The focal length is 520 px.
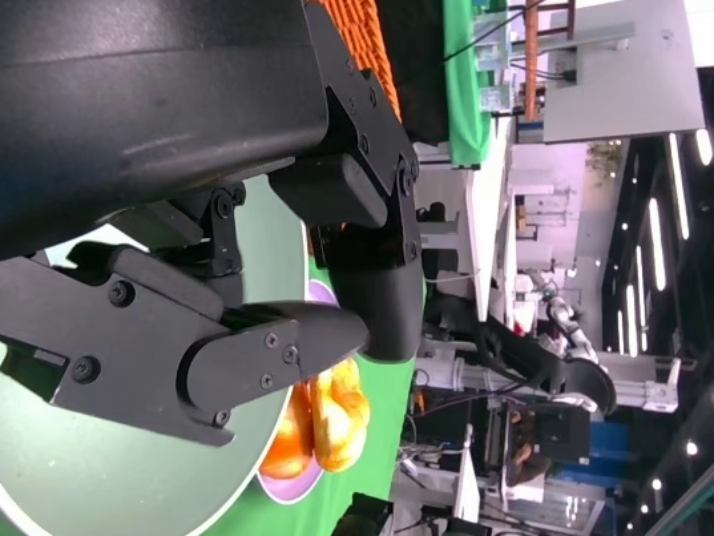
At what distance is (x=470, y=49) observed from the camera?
92.8 centimetres

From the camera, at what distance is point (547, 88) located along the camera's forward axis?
142.5 centimetres

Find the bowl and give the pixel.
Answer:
(67,499)

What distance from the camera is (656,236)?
5075 millimetres

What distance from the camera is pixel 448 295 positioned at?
2077 mm

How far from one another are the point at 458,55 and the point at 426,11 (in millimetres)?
98

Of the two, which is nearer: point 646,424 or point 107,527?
point 107,527

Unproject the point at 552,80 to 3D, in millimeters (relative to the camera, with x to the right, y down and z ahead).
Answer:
(530, -508, 1435)

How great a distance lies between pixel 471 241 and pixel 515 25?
49.4 centimetres

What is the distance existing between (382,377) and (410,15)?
593 mm

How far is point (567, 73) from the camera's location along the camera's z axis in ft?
4.687

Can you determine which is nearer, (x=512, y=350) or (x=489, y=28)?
(x=489, y=28)

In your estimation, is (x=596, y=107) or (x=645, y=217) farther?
(x=645, y=217)

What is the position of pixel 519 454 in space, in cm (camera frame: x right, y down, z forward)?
(107.8, 124.0, 343.6)

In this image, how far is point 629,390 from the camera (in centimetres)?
265.4

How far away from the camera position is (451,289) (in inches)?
81.09

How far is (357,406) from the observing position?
42.4cm

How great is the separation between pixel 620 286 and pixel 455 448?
3.004 m
